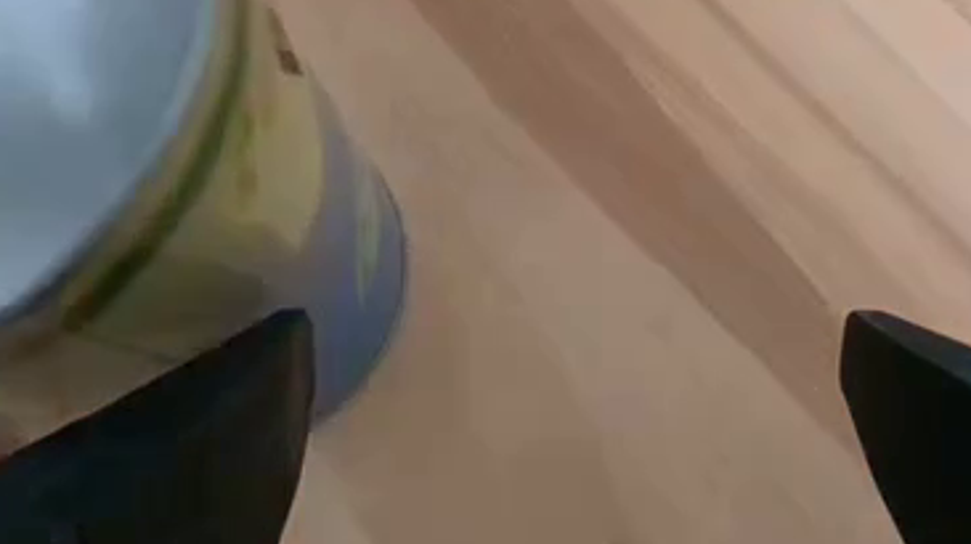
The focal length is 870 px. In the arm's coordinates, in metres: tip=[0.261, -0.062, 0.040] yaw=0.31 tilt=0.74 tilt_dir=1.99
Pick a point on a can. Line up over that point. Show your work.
Can: pixel (30, 134)
Where the gripper would land: (595, 398)
Gap right in the image: about -0.048 m
Gap up in the image: about 0.010 m
Image right, in the arm's axes = (cos(yaw), sin(yaw)) = (cos(0.31), sin(0.31)) = (0.952, 0.305)
Image up, in the arm's axes = (-sin(yaw), cos(yaw)) = (-0.305, 0.952)
Move = gap right * image right + gap up * image up = -0.048 * (0.952, 0.305) + 0.010 * (-0.305, 0.952) = (-0.049, -0.005) m
Goal = tip + move = (0.261, -0.062) + (-0.049, -0.005) = (0.212, -0.067) m
Length of the move = sqrt((-0.049)^2 + (-0.005)^2) = 0.049 m
Lined up to begin with (within 0.02 m)? 0.049 >= 0.02, so no
